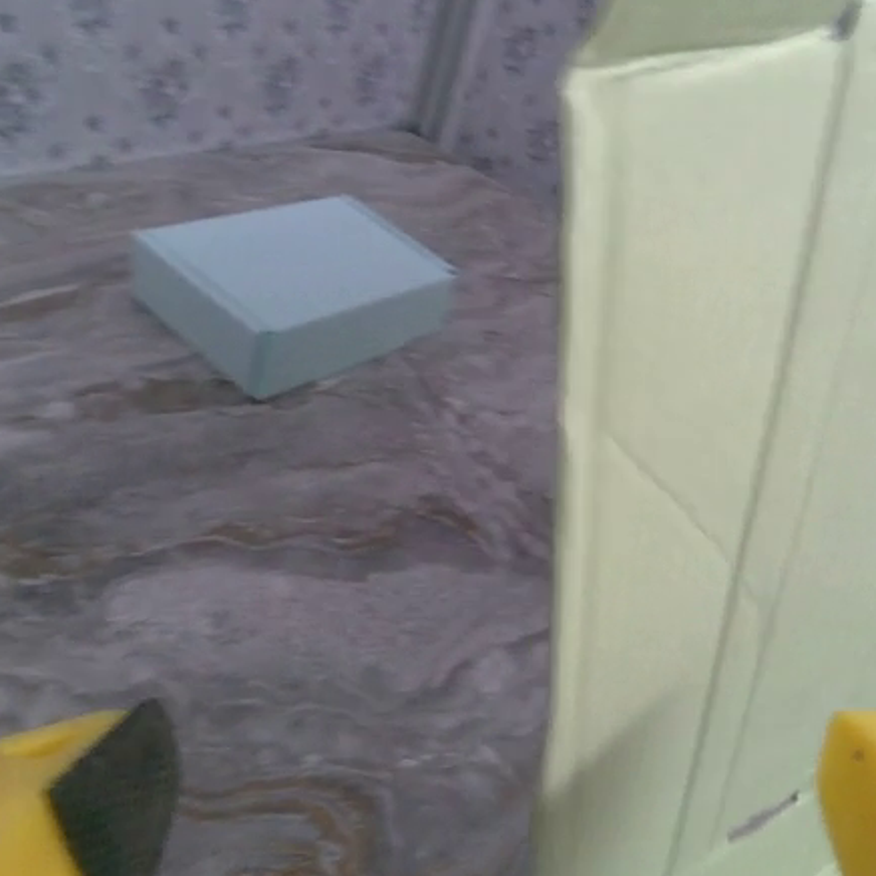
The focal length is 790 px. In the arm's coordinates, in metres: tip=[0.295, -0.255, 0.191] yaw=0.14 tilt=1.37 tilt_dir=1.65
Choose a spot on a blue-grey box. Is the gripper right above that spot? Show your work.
Blue-grey box: pixel (300, 288)
Going straight down, the gripper lands at: (489, 756)
Gap right in the picture: about -0.066 m
Gap up in the picture: about 0.329 m
Picture right, in the arm's axes = (cos(yaw), sin(yaw)) = (cos(0.14), sin(0.14)) = (0.990, 0.140)
Picture up, in the arm's axes = (-sin(yaw), cos(yaw)) = (-0.140, 0.990)
Move = gap right * picture right + gap up * picture up = -0.066 * (0.990, 0.140) + 0.329 * (-0.140, 0.990) = (-0.111, 0.316) m
Goal = tip + move = (0.295, -0.255) + (-0.111, 0.316) = (0.184, 0.061) m
Length of the move = sqrt((-0.111)^2 + 0.316^2) = 0.335 m
Lined up (within 0.02 m)? 0.335 >= 0.02, so no
